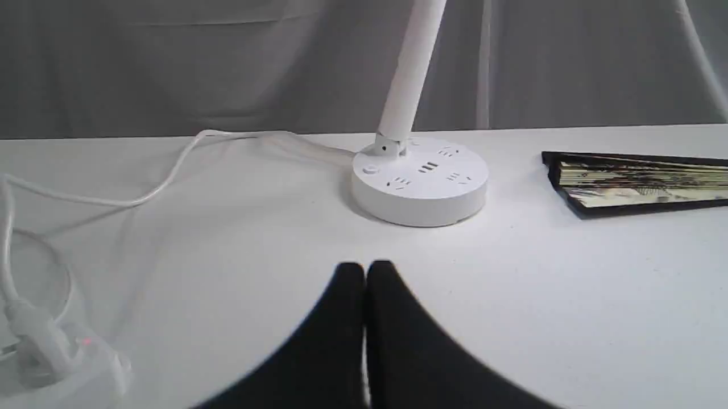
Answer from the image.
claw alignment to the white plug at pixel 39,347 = 180 mm to the left and 121 mm down
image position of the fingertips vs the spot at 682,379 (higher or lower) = higher
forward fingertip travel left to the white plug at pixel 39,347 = 137 mm
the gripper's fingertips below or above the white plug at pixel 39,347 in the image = above
